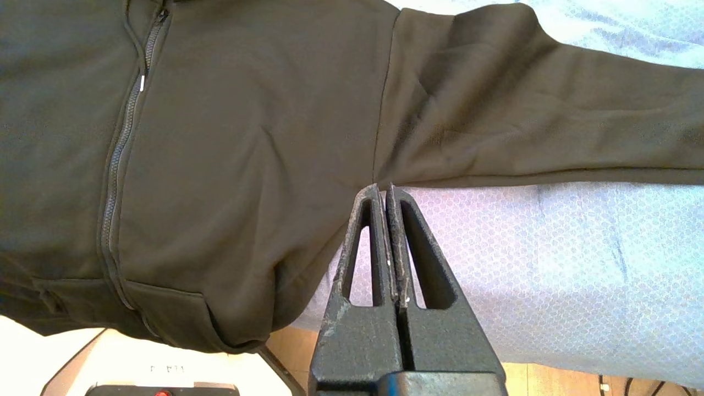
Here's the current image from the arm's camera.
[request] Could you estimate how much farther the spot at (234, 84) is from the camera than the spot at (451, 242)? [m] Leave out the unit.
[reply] 0.054
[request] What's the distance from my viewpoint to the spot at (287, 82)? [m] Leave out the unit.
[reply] 0.363
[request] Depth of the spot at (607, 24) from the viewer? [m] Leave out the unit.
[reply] 0.401
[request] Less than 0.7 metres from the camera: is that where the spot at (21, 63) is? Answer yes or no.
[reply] yes
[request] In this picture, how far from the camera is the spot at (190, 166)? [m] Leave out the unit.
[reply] 0.359
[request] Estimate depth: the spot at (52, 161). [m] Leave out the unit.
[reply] 0.368
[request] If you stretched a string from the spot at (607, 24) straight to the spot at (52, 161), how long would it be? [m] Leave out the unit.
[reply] 0.629
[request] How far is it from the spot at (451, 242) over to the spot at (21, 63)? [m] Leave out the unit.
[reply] 0.496
